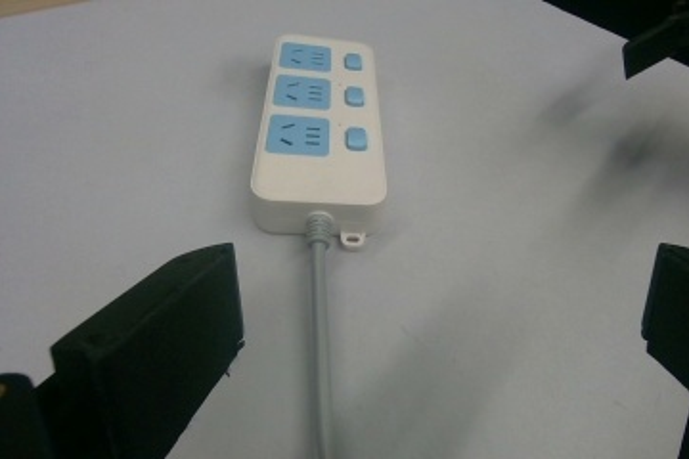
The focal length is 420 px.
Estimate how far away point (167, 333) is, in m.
0.065
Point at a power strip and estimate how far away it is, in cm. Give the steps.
Location: (318, 171)
Endpoints: (261, 129), (382, 150)
Size in the image = sqrt((382 - 261)^2 + (150 - 129)^2) = 123 px
Real size ≈ 7.0 cm
Depth = focal length * real size / size in the image = 420 * 7.0 / 123 = 23.9 cm
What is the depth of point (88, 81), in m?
0.277
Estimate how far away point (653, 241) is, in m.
0.281
